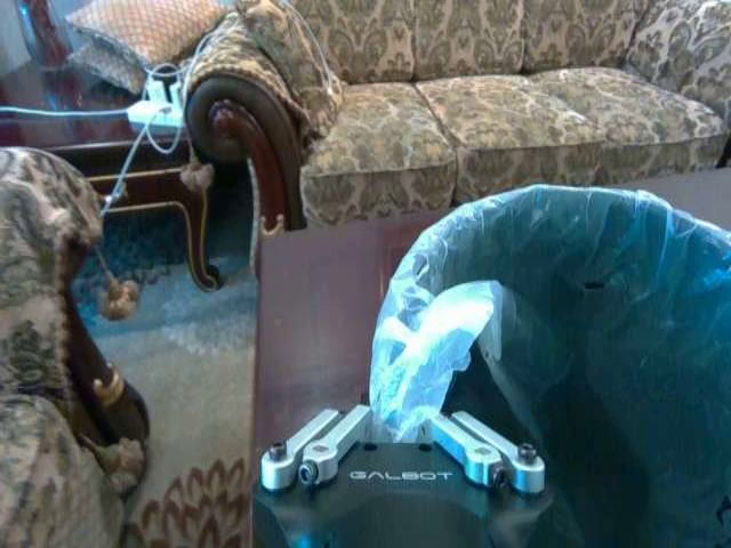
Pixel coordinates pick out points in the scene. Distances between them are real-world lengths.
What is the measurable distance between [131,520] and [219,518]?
0.763 ft

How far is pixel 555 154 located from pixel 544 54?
647 millimetres

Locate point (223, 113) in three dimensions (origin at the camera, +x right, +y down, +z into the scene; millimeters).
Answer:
(-434, -360, 1090)

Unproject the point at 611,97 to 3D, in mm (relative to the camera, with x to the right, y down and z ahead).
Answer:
(972, -541, 1484)

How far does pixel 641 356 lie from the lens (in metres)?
0.27

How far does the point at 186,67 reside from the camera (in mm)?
1193

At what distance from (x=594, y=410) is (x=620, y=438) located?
22 millimetres

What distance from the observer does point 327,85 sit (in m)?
1.33

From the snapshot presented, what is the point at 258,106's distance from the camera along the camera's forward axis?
110.5 cm

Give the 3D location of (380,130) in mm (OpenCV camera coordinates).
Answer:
(35, -375, 1272)

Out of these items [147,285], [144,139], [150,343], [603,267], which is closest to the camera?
[603,267]

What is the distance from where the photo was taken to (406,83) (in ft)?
5.28

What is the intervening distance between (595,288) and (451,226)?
11.9cm

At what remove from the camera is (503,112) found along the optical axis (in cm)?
135.9

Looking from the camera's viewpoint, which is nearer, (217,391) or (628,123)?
(217,391)

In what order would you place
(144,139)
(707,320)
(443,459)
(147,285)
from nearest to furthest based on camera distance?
(443,459) < (707,320) < (144,139) < (147,285)

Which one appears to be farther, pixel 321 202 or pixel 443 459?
pixel 321 202

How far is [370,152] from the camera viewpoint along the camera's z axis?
1.22 m

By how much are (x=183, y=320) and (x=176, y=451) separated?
1.394 ft

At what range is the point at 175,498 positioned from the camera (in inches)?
39.02

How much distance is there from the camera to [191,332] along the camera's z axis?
1.34 meters

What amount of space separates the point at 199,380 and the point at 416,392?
1.21 meters
